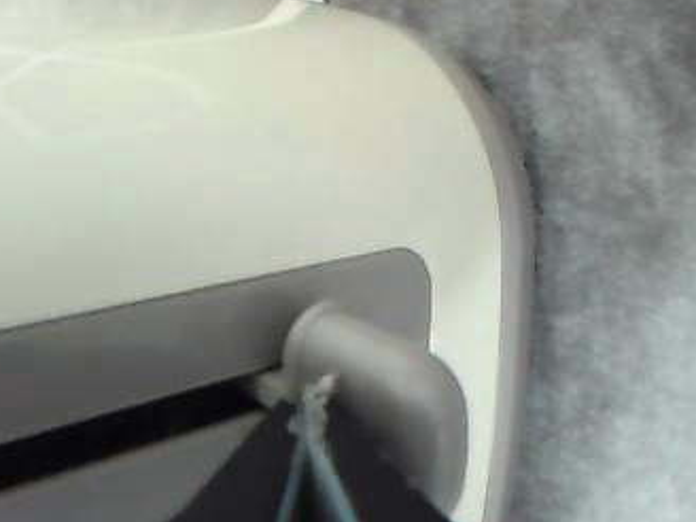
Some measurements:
The depth at the surface at <421, 132> is 167 mm.
The straight-line distance between the surface at <285, 262> and the surface at <9, 404> is 45 mm.
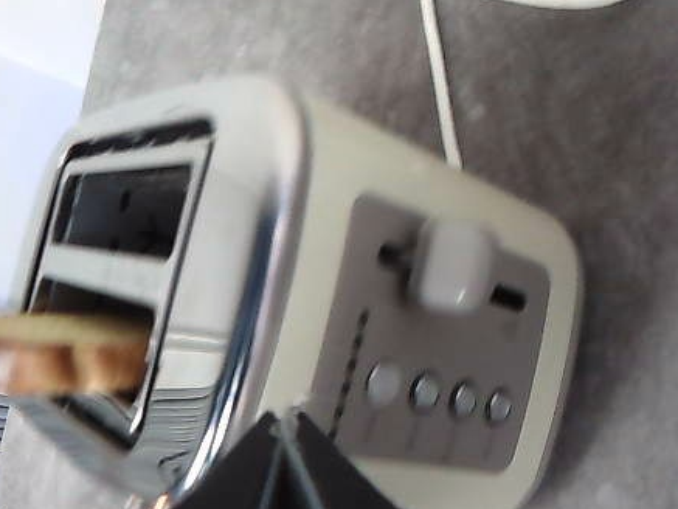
The depth at the surface at <464, 483> is 271 mm.
The straight-line distance between the surface at <213, 425> and the surface at <567, 132> is 241 mm.
